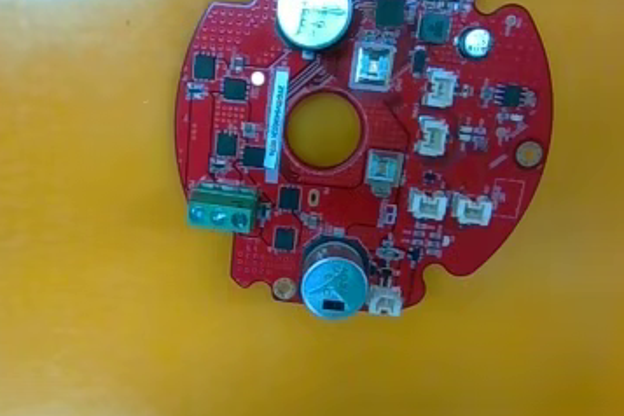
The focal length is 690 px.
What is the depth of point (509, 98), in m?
0.161
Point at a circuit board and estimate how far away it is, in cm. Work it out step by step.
Position in the image: (455, 128)
Opposite edges: (178, 107), (548, 141)
Size in pixels = √((548 - 178)² + (141 - 107)²) = 372 px
Actual size ≈ 9.1 cm
Depth = focal length × actual size / size in pixels = 690 × 9.1 / 372 = 16.9 cm
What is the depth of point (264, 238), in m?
0.180
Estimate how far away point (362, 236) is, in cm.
17.7
